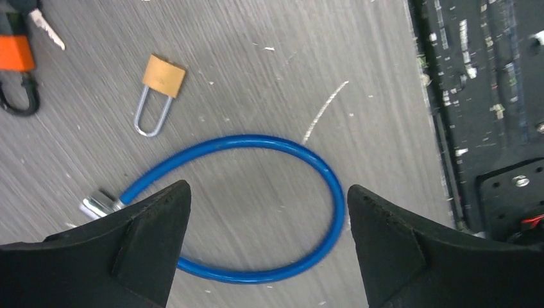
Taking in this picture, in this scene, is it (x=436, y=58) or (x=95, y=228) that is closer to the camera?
(x=95, y=228)

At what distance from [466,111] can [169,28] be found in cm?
27.1

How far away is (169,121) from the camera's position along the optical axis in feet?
0.830

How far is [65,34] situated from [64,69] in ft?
0.095

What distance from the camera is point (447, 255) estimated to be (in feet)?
0.211

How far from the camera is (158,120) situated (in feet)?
0.816

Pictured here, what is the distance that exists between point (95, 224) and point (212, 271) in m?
0.242

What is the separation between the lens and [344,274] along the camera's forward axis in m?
0.320

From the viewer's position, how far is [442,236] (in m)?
0.077

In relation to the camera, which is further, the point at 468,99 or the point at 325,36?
the point at 468,99

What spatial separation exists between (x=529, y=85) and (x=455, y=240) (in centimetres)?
26.0

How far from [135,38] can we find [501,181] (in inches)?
14.35

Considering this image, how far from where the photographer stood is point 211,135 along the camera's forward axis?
0.845 ft

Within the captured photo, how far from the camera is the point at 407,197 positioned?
28.5cm

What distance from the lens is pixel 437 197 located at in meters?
0.286

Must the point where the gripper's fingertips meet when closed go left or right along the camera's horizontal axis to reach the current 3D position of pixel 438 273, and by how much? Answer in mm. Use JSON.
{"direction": "right", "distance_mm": 43}

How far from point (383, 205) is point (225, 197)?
0.651ft

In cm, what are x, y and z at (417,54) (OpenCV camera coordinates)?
(12.5, -8.6, 23.5)

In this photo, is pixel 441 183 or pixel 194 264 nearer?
pixel 441 183

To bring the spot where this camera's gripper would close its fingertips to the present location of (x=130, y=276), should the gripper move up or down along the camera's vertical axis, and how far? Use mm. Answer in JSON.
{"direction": "down", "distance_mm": 20}

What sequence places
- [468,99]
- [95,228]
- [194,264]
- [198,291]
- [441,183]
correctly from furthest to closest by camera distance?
[198,291] → [194,264] → [441,183] → [468,99] → [95,228]

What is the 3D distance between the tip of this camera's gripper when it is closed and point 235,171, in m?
0.127

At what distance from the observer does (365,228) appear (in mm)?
118

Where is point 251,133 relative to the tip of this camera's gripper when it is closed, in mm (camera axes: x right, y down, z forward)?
(-17, -38, 108)

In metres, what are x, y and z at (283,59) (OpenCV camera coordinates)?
(0.010, -0.081, 0.235)

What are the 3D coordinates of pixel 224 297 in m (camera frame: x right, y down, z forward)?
(-0.057, 0.169, 0.330)

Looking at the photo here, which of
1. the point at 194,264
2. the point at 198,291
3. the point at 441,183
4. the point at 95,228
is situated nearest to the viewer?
the point at 95,228
